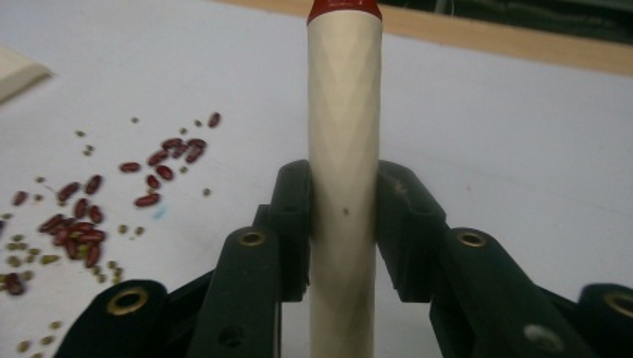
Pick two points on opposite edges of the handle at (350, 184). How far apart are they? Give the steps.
True size ≈ 1.7 cm
Edges: (314, 184), (375, 184)
Size in the image = 375 - 314 = 61 px
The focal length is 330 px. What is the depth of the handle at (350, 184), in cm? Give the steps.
Distance from the camera = focal length * true size / size in the image = 330 * 1.7 / 61 = 9.2 cm
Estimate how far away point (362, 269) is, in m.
0.093
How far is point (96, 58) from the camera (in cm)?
34.1
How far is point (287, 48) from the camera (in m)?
0.333
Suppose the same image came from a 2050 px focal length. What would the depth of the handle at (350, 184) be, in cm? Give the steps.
Distance from the camera = focal length * true size / size in the image = 2050 * 1.7 / 61 = 57.1 cm
